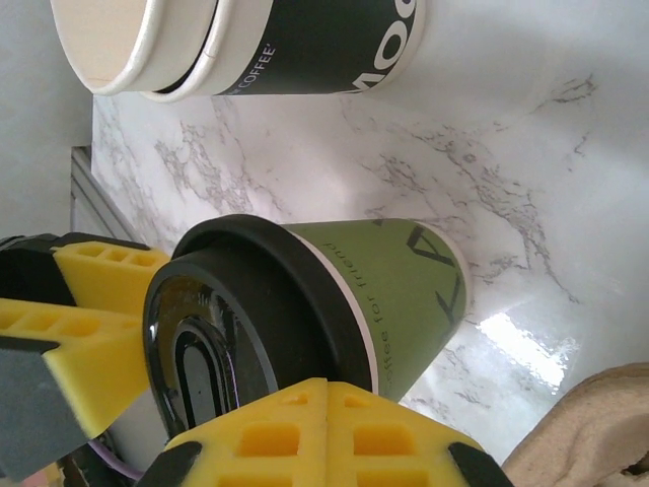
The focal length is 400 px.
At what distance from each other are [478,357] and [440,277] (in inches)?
2.42

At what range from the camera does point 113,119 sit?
1.423 feet

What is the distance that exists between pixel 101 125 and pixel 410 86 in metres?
0.407

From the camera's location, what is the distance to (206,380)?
4.82 inches

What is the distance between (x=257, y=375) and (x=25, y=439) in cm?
8.6

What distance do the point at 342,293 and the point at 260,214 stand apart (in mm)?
189

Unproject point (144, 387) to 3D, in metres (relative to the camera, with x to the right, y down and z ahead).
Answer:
(-0.063, 0.049, 0.138)

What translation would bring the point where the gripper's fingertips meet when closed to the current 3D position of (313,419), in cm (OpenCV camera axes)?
(-0.2, -0.5, -2.2)

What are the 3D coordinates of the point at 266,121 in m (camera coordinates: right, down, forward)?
(-0.038, -0.082, 0.260)

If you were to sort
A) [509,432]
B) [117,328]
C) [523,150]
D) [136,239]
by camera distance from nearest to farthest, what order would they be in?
[117,328] < [523,150] < [509,432] < [136,239]

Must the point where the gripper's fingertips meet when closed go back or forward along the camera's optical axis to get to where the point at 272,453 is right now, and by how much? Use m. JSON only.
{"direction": "back", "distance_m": 0.021}

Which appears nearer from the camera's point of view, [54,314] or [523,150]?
[54,314]

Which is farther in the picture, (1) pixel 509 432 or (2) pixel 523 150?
(1) pixel 509 432

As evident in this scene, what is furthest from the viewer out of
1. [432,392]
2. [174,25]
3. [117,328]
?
[432,392]

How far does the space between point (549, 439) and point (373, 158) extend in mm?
143

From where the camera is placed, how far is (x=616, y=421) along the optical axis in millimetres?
106

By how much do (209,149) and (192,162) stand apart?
0.101 feet

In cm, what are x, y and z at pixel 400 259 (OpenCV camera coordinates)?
(2.6, 0.4, 13.5)

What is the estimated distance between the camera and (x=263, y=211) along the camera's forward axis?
0.279 metres

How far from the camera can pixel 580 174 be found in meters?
0.146

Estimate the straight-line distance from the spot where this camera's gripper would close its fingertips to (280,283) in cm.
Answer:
3.0

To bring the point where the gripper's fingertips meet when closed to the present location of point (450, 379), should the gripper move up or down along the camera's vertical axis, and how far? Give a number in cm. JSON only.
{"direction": "down", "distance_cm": 3.1}

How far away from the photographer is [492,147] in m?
0.166

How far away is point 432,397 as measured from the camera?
208 millimetres

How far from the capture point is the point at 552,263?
158 millimetres

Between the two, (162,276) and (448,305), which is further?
(448,305)

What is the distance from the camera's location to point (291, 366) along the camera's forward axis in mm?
91
